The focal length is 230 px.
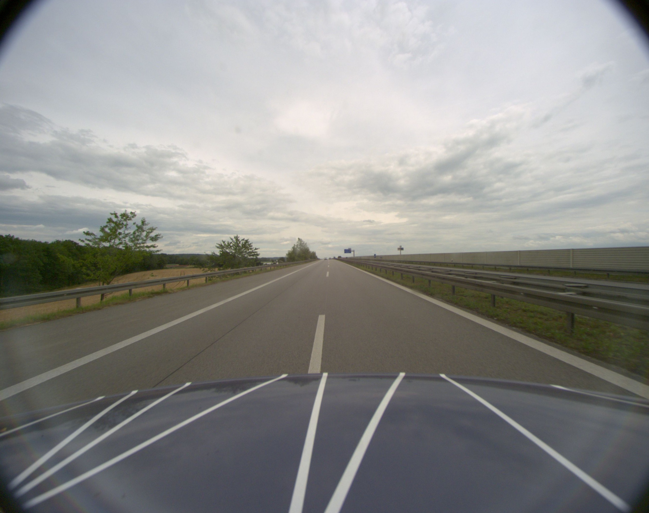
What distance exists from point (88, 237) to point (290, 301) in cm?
1179

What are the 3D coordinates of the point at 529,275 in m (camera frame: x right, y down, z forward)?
(17.13, 1.35, 19.13)

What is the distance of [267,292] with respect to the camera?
1133cm

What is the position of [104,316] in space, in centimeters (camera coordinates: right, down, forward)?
(-717, 187, 738)

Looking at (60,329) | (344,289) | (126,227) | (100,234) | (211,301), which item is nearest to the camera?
(60,329)

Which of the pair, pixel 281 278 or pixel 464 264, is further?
pixel 464 264

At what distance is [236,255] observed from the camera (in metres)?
29.9

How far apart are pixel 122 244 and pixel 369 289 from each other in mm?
13691

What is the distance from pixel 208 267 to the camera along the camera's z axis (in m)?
28.9

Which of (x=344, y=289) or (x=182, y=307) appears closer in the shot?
(x=182, y=307)

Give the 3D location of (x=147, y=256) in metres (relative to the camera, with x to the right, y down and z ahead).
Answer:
(-11.20, -0.14, 14.32)

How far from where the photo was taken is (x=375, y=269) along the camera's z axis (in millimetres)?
24260

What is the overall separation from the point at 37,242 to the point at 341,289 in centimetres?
10503

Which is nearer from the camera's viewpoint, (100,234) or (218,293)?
(218,293)

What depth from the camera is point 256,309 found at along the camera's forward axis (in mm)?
7600

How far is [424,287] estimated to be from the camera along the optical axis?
10885mm

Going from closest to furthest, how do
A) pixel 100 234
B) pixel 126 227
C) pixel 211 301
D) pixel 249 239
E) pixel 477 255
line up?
pixel 211 301 < pixel 100 234 < pixel 126 227 < pixel 249 239 < pixel 477 255

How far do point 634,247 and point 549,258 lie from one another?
5766mm

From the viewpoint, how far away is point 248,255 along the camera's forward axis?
31.3m

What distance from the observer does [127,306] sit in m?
8.91

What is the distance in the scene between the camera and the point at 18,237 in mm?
63580

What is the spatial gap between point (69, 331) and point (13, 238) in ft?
316

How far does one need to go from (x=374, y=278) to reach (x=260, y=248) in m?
19.9
